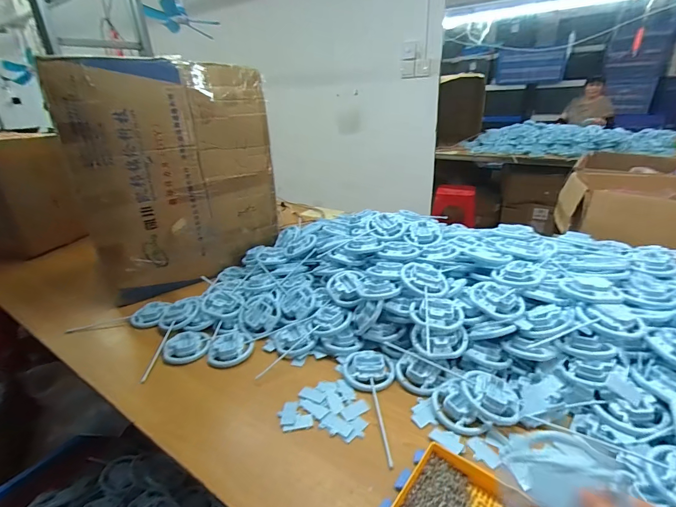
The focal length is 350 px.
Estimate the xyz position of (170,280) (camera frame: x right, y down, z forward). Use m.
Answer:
(-0.509, 0.082, 1.057)

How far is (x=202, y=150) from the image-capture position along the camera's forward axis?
40.01 inches

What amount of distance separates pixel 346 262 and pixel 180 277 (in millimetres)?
540

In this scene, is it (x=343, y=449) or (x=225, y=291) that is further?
(x=225, y=291)

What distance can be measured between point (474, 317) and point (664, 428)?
312 mm

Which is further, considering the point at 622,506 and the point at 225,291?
the point at 225,291

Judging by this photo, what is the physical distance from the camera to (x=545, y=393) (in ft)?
2.020

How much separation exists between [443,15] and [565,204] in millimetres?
1339

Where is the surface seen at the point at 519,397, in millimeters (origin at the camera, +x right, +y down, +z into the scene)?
(328, 259, 628)

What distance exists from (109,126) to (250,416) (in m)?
0.828

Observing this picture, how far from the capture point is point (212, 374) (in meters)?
0.739

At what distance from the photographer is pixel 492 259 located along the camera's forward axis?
0.822 m

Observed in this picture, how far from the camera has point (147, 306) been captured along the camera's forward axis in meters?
0.928

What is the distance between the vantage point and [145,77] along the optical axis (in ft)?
3.018

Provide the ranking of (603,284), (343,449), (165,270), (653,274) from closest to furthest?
(343,449) → (603,284) → (653,274) → (165,270)

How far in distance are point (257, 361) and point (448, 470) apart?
0.434 m

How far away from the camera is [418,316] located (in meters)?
0.706

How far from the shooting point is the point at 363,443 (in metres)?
0.573

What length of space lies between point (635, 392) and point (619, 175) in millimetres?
1793

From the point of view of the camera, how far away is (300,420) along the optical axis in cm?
62.1

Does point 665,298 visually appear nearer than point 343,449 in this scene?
No

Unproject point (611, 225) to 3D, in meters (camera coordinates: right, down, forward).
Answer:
(1.169, -0.119, 1.486)

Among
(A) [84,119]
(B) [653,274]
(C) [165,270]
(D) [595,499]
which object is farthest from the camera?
(C) [165,270]
